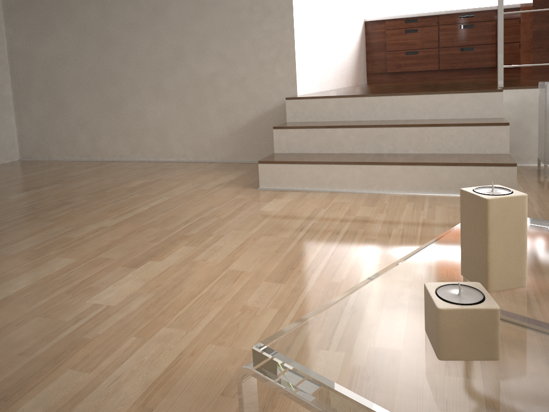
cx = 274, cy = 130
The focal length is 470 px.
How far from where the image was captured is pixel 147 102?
138 inches

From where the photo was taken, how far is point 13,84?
393cm

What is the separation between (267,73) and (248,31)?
31cm

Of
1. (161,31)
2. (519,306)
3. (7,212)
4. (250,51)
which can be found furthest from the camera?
(161,31)

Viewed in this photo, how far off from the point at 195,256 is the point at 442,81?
4.10m

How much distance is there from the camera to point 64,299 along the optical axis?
4.21 feet

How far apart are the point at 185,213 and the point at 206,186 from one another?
52cm

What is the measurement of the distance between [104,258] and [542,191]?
73.6 inches

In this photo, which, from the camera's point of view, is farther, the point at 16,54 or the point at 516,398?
the point at 16,54

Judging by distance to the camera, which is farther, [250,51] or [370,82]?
[370,82]

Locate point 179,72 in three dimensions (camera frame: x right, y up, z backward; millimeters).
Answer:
(-685, 422, -3380)

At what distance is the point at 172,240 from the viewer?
1725 mm

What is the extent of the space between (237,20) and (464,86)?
1609 millimetres

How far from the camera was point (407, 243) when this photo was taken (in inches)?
61.6

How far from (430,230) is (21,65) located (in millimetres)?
3550

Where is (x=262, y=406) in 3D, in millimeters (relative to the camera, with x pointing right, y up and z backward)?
(-21, -481, -820)

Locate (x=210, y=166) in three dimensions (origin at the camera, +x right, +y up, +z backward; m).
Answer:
(-0.44, -0.24, -3.20)

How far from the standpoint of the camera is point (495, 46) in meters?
5.34

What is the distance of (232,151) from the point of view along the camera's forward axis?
3.31 m

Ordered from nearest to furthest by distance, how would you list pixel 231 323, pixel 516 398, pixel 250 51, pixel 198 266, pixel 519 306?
pixel 516 398
pixel 519 306
pixel 231 323
pixel 198 266
pixel 250 51

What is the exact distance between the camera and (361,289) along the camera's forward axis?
694 millimetres

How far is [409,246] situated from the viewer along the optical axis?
154 cm

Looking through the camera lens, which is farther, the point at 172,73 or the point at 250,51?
the point at 172,73
